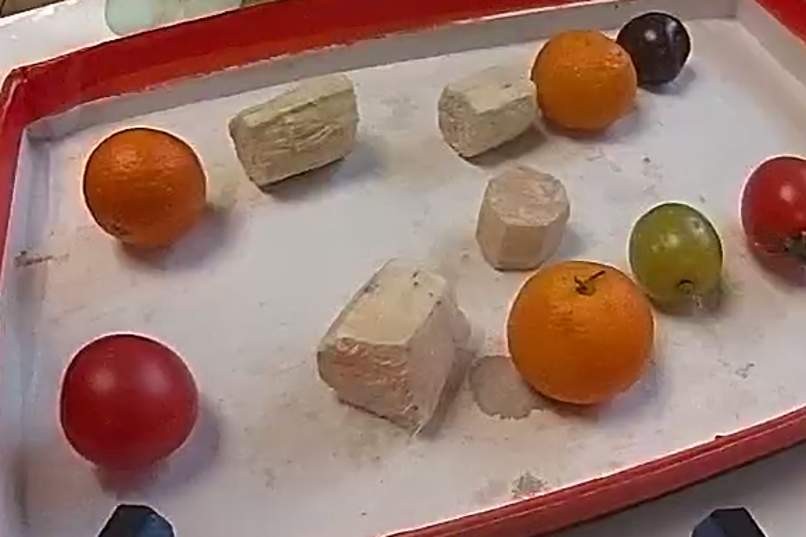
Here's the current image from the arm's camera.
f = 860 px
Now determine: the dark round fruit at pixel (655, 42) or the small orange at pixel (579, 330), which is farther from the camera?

dark round fruit

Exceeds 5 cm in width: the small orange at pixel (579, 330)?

No.

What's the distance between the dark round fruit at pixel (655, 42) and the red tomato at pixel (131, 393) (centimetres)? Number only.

21.3

